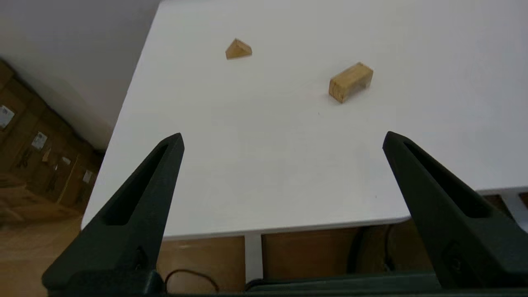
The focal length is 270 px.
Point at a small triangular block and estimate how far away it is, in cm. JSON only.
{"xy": [239, 50], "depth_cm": 48.1}
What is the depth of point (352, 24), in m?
0.515
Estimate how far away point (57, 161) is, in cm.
103.7
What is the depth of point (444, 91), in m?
0.397
